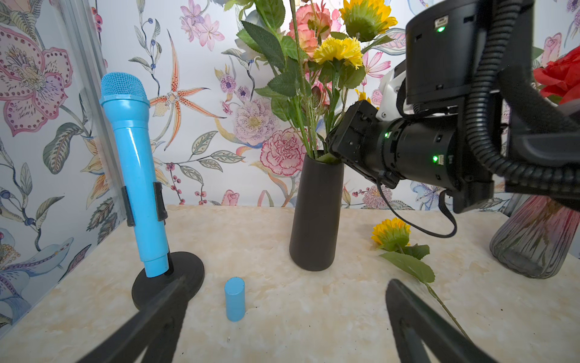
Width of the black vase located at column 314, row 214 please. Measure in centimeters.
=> 8.1 cm.
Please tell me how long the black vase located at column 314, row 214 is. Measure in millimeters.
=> 216 mm.
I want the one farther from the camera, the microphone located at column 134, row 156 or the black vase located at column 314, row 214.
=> The black vase.
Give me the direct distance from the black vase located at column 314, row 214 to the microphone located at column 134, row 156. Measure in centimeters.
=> 26.9 cm.
